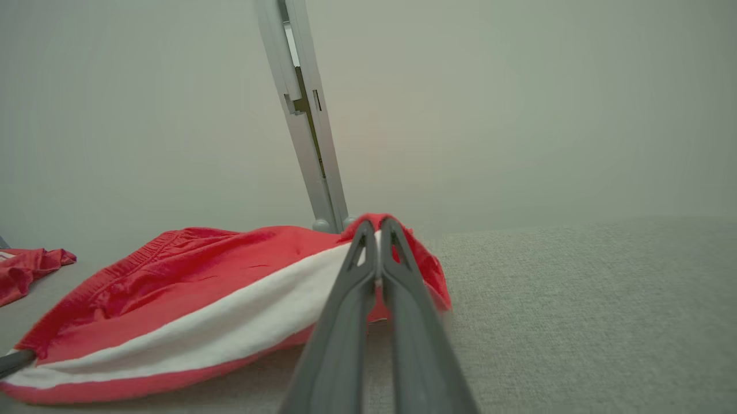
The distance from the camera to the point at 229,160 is 22.7in.
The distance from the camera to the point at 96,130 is 22.5in.
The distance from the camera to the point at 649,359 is 6.6in.
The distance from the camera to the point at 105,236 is 28.1in.
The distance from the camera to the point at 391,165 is 21.7in.
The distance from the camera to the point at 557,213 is 22.0in.
